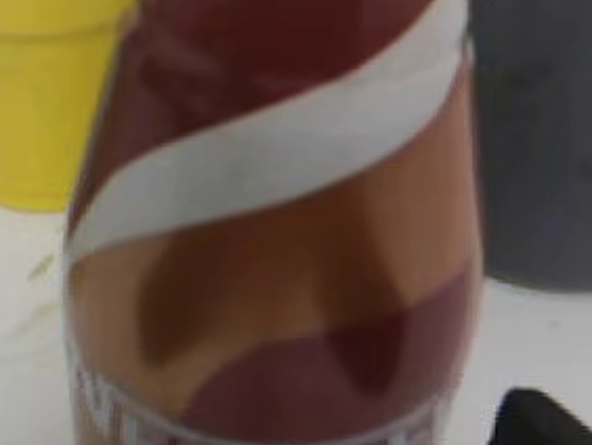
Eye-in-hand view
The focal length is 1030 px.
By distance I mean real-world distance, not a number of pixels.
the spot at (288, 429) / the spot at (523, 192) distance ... 0.11 m
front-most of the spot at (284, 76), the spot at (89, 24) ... the spot at (284, 76)
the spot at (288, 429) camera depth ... 0.12 m
